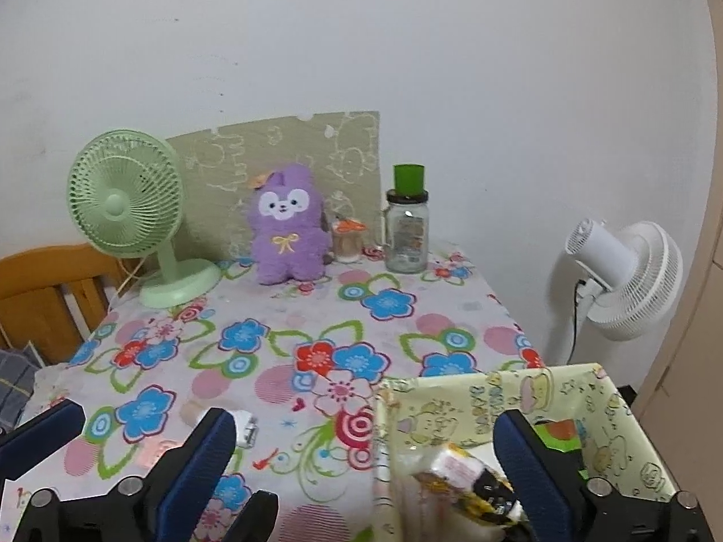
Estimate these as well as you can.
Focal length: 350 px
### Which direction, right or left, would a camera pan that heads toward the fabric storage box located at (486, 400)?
right

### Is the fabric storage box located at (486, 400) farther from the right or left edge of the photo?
left

